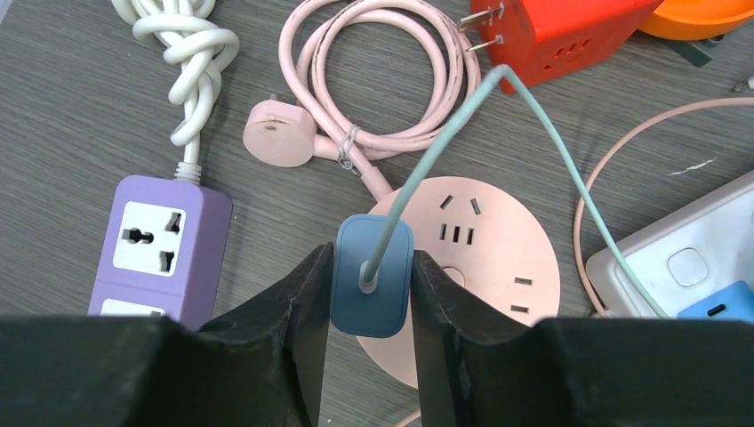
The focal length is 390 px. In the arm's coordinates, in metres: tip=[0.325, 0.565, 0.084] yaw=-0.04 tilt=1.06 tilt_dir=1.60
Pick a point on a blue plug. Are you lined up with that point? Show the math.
Blue plug: pixel (372, 286)
Where the gripper would land if lowered straight down: (371, 257)
Error right in the image ≈ 0.002 m
Error up in the image ≈ -0.010 m
Image right, in the arm's axes = (cos(yaw), sin(yaw)) = (cos(-0.04), sin(-0.04)) = (0.999, -0.040)
Image up, in the arm's axes = (-sin(yaw), cos(yaw)) = (0.040, 0.999)
Move = error right * image right + error up * image up = 0.002 * (0.999, -0.040) + (-0.010) * (0.040, 0.999) = (0.002, -0.010) m
Target = tip + move = (0.325, 0.565) + (0.002, -0.010) = (0.327, 0.555) m
Length of the move = sqrt(0.002^2 + (-0.010)^2) = 0.010 m
Lined up (within 0.02 m)? 0.010 < 0.02, so yes
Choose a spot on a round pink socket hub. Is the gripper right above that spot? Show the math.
Round pink socket hub: pixel (490, 258)
Where the gripper would land if lowered straight down: (371, 257)
Error right in the image ≈ 0.050 m
Error up in the image ≈ 0.002 m
Image right, in the arm's axes = (cos(yaw), sin(yaw)) = (cos(-0.04), sin(-0.04)) = (0.999, -0.040)
Image up, in the arm's axes = (-sin(yaw), cos(yaw)) = (0.040, 0.999)
Move = error right * image right + error up * image up = 0.050 * (0.999, -0.040) + 0.002 * (0.040, 0.999) = (0.050, 0.000) m
Target = tip + move = (0.325, 0.565) + (0.050, 0.000) = (0.375, 0.565) m
Length of the move = sqrt(0.050^2 + 0.000^2) = 0.050 m
Lined up (within 0.02 m)? 0.050 >= 0.02, so no
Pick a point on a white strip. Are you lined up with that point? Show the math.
White strip: pixel (685, 258)
Where the gripper would land if lowered straight down: (371, 257)
Error right in the image ≈ 0.135 m
Error up in the image ≈ 0.002 m
Image right, in the arm's axes = (cos(yaw), sin(yaw)) = (cos(-0.04), sin(-0.04)) = (0.999, -0.040)
Image up, in the arm's axes = (-sin(yaw), cos(yaw)) = (0.040, 0.999)
Move = error right * image right + error up * image up = 0.135 * (0.999, -0.040) + 0.002 * (0.040, 0.999) = (0.135, -0.003) m
Target = tip + move = (0.325, 0.565) + (0.135, -0.003) = (0.460, 0.562) m
Length of the move = sqrt(0.135^2 + (-0.003)^2) = 0.135 m
Lined up (within 0.02 m)? 0.135 >= 0.02, so no
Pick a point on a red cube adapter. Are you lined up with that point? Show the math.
Red cube adapter: pixel (560, 35)
Where the gripper would land if lowered straight down: (371, 257)
Error right in the image ≈ 0.079 m
Error up in the image ≈ 0.095 m
Image right, in the arm's axes = (cos(yaw), sin(yaw)) = (cos(-0.04), sin(-0.04)) = (0.999, -0.040)
Image up, in the arm's axes = (-sin(yaw), cos(yaw)) = (0.040, 0.999)
Move = error right * image right + error up * image up = 0.079 * (0.999, -0.040) + 0.095 * (0.040, 0.999) = (0.083, 0.092) m
Target = tip + move = (0.325, 0.565) + (0.083, 0.092) = (0.408, 0.657) m
Length of the move = sqrt(0.083^2 + 0.092^2) = 0.124 m
Lined up (within 0.02 m)? 0.124 >= 0.02, so no
